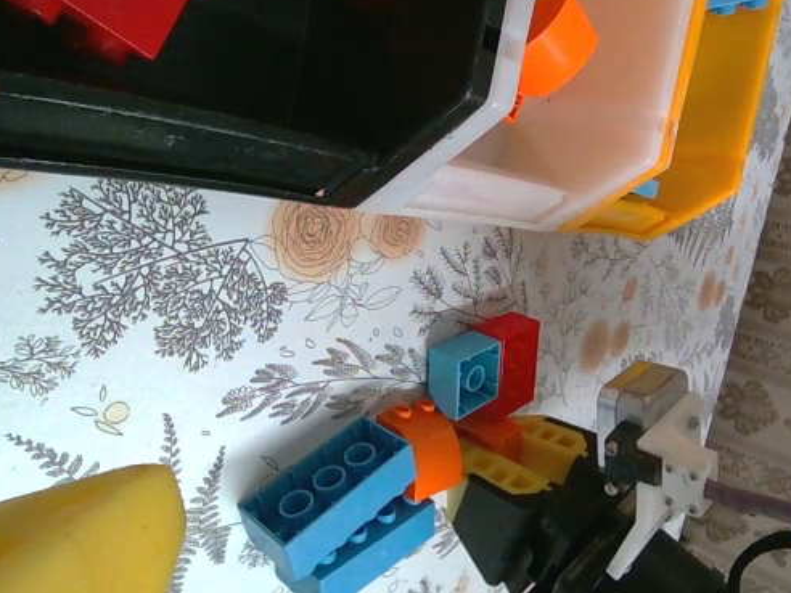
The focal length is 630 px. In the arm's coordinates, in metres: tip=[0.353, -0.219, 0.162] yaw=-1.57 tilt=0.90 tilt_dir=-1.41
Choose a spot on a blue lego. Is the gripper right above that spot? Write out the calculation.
Blue lego: pixel (314, 507)
Where the gripper would land: (95, 285)
Gap right in the image: about 0.050 m
Gap up in the image: about -0.103 m
Image right, in the arm's axes = (cos(yaw), sin(yaw)) = (cos(-1.57), sin(-1.57)) = (0.001, -1.000)
Image up, in the arm's axes = (-sin(yaw), cos(yaw)) = (1.000, 0.001)
Move = gap right * image right + gap up * image up = 0.050 * (0.001, -1.000) + (-0.103) * (1.000, 0.001) = (-0.103, -0.050) m
Goal = tip + move = (0.353, -0.219) + (-0.103, -0.050) = (0.250, -0.269) m
Length of the move = sqrt((-0.103)^2 + (-0.050)^2) = 0.114 m
Lined up (within 0.02 m)? 0.114 >= 0.02, so no
